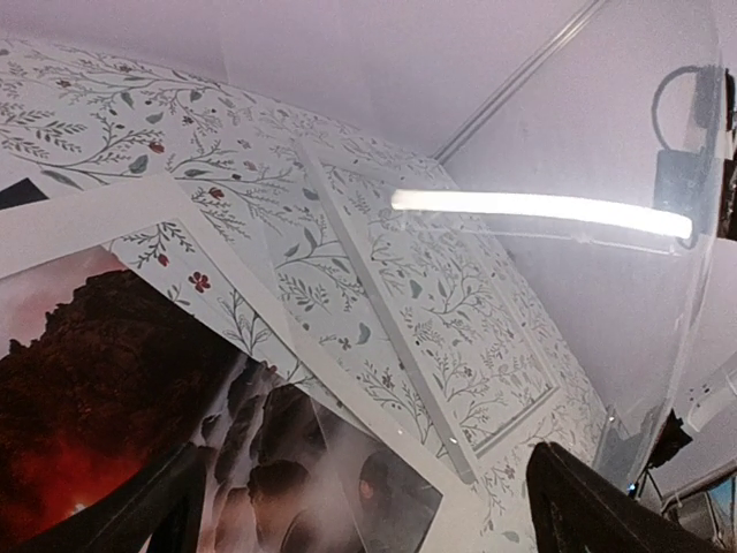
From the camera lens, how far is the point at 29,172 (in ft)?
0.68

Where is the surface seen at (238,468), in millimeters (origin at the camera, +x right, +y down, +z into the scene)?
(-72, 112, 197)

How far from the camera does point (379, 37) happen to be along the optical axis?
0.57m

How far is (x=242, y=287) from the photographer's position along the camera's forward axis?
287 millimetres

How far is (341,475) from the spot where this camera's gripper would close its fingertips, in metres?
0.17

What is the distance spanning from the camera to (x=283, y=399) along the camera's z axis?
0.25 m

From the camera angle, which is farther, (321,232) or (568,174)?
(568,174)

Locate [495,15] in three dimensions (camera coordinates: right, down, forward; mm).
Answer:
(255, -497, 625)

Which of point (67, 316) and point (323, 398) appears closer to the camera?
point (67, 316)

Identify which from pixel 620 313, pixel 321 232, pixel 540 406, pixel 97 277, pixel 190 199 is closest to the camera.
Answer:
pixel 97 277

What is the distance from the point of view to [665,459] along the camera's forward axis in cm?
44.9

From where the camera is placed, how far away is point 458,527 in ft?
0.86

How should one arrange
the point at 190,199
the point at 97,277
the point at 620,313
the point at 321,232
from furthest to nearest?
the point at 620,313 > the point at 321,232 > the point at 190,199 > the point at 97,277

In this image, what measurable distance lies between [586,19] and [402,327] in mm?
885

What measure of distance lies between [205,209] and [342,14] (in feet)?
1.27

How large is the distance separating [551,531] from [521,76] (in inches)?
38.18

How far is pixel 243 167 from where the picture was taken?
385 mm

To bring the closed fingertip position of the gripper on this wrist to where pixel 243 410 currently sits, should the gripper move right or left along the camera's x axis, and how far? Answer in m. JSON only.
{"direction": "left", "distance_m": 0.075}

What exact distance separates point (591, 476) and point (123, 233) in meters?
0.29

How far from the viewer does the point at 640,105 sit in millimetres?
657

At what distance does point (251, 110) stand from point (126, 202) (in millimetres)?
275

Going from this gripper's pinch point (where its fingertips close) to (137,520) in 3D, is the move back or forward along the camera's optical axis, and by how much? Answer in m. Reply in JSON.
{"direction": "back", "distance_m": 0.034}

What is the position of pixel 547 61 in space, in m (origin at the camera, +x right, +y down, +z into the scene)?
(0.443, -0.507, 0.789)

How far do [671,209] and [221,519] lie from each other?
0.40 m

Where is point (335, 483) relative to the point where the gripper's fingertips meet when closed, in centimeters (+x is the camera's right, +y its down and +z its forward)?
(-1.9, 8.6, 13.6)

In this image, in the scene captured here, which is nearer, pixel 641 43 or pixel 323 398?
pixel 323 398

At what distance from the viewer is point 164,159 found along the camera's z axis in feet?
1.02
